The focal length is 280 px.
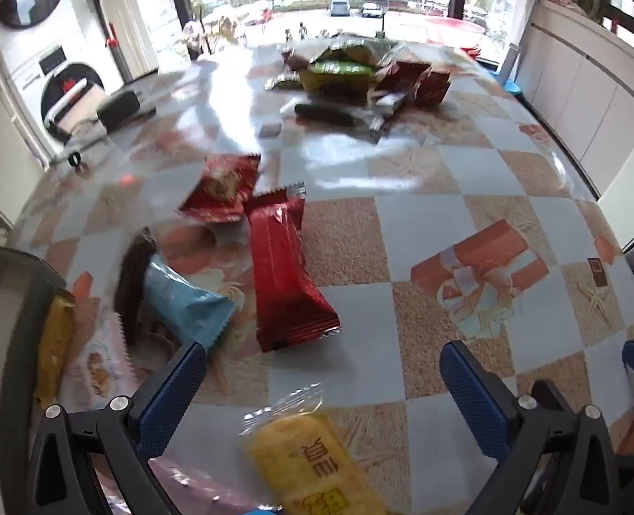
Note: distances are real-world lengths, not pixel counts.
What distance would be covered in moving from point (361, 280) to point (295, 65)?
1.076 feet

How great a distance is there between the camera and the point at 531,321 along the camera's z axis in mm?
126

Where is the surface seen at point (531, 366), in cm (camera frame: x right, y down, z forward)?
(12.1, 6.1, 11.3)

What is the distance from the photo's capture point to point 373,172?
194mm

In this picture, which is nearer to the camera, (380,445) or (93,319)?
(380,445)

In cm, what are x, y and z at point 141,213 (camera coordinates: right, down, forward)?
(-14.6, -3.8, 19.6)

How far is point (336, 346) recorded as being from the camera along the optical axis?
0.13m

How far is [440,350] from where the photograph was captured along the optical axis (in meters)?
0.13

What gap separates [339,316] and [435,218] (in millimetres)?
91

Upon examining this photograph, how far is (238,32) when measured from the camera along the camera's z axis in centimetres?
115.6

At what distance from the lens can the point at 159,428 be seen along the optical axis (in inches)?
2.51

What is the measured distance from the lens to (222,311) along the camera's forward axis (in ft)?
0.45

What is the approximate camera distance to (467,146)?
8.23 inches

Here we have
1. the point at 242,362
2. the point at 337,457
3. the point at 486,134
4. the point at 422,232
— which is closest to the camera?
the point at 337,457

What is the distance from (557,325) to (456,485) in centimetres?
11.3

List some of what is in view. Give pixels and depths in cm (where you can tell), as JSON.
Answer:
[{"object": "checkered table", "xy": [419, 227], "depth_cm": 16.6}, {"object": "grey-rimmed box", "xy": [3, 299]}, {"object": "yellow rice-cracker packet", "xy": [310, 466], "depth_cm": 9.1}, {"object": "long red packet", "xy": [283, 282], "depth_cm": 13.0}, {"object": "dark brown packet", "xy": [133, 272], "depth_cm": 13.1}, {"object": "light blue packet", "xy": [184, 304], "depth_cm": 13.4}]

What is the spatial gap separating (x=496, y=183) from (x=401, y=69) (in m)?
0.16

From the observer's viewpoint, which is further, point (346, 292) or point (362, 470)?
point (346, 292)
